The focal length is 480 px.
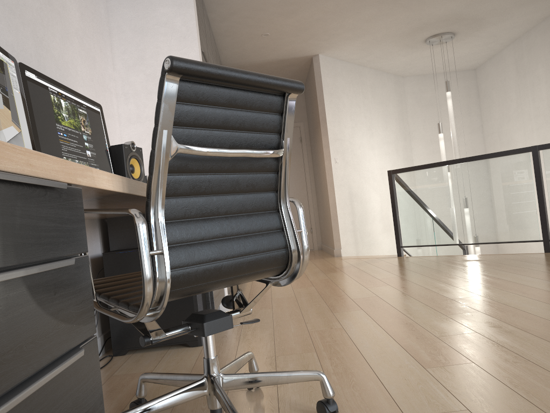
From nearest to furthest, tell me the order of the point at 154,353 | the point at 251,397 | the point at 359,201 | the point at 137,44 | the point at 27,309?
the point at 27,309, the point at 251,397, the point at 154,353, the point at 137,44, the point at 359,201

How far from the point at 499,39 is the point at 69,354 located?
23.6 feet

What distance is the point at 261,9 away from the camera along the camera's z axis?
4.81 m

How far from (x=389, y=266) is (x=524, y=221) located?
134 centimetres

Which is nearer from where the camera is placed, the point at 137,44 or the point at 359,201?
the point at 137,44

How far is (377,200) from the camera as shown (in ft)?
23.1

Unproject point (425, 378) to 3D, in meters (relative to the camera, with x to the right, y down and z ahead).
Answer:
(0.52, 0.59, 1.64)

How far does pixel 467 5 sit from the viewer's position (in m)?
5.29

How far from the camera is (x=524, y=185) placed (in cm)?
455

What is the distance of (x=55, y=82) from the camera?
2.01m

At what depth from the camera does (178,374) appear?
4.83 ft

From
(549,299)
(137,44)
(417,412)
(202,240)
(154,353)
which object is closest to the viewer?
(202,240)

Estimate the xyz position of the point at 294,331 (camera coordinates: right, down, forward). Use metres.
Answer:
(0.10, 0.66, 2.51)

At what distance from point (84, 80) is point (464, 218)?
3.88 m

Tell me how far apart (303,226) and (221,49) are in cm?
479

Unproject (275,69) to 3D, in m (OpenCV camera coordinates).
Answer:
(0.00, -1.95, 6.78)

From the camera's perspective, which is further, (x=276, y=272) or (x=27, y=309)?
(x=276, y=272)

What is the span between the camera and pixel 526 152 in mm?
4519

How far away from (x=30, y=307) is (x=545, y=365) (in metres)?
1.64

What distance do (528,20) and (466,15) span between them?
1038 mm

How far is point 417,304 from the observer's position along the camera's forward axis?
284cm

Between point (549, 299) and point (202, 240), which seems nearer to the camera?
point (202, 240)

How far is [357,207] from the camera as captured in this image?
6654 millimetres
